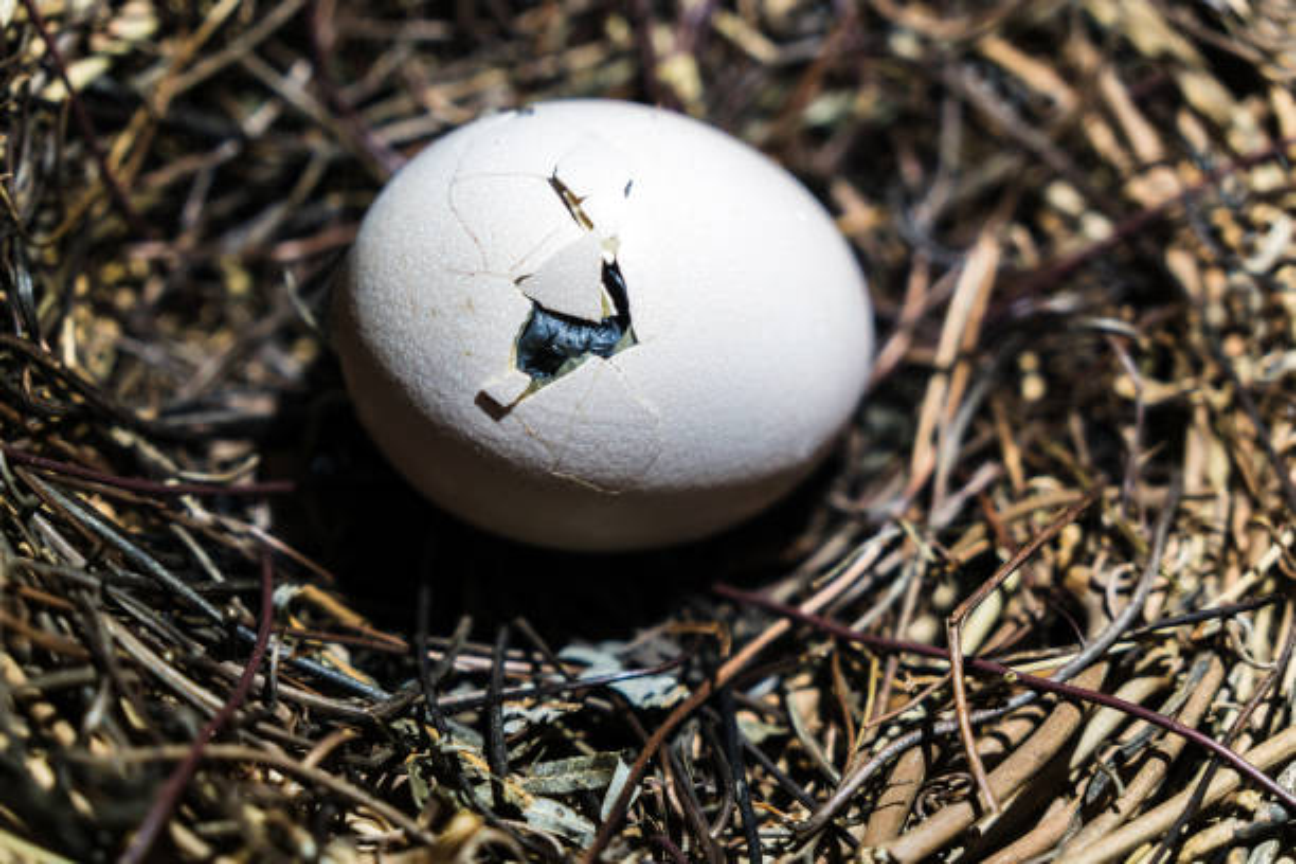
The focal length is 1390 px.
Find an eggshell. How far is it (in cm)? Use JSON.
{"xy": [555, 274], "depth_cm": 13.8}
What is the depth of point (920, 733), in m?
0.14
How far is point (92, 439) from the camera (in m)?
0.16
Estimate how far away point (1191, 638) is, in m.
0.15
